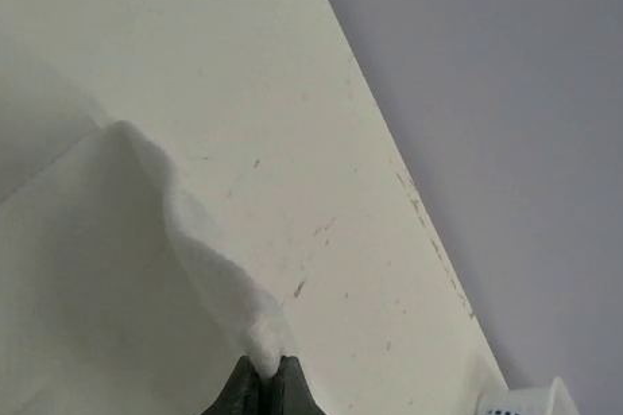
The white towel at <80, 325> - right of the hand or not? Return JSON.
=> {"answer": false}
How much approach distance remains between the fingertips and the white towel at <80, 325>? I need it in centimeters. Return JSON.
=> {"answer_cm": 7.4}
